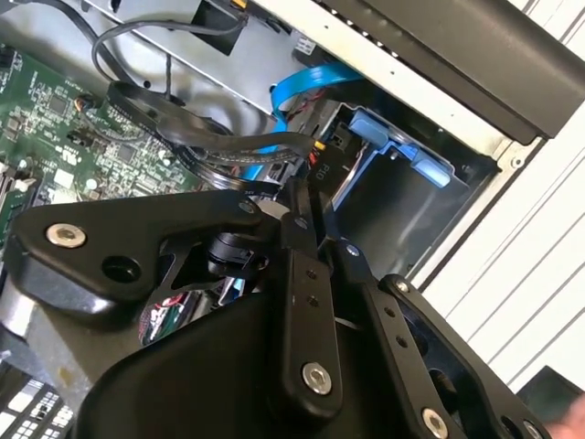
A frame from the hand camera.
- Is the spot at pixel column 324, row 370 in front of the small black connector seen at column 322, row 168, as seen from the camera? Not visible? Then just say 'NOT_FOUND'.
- Yep
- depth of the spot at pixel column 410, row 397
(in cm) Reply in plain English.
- 6.8 cm, roughly.
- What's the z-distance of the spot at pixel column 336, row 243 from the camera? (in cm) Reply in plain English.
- It's 12.7 cm away.
